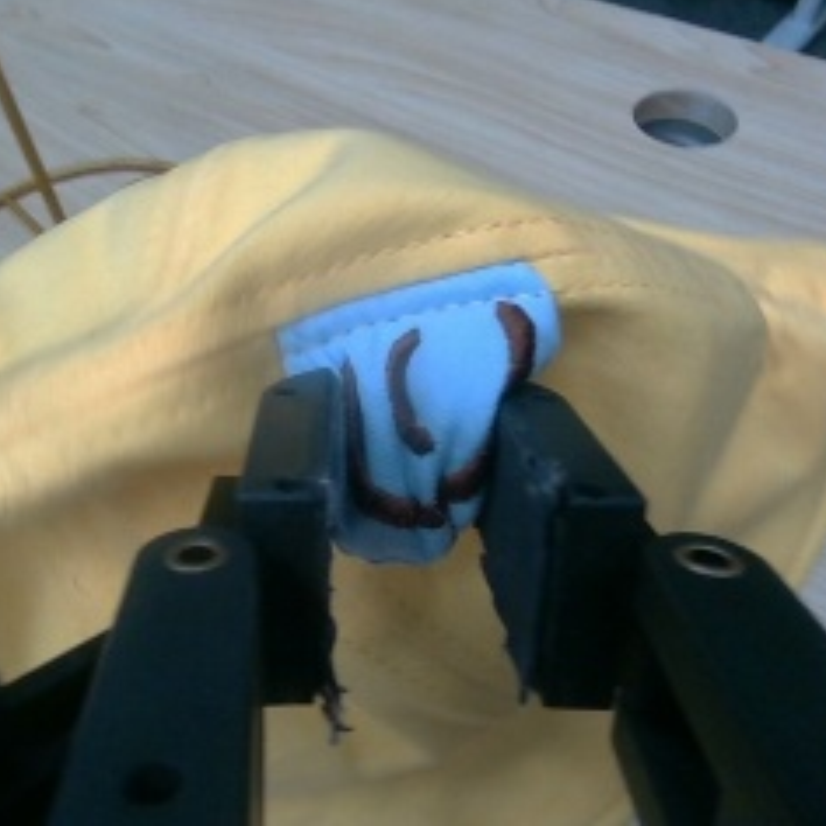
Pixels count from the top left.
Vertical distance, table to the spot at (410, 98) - 0.0 cm.
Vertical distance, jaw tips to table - 14.3 cm.
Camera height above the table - 23.9 cm.
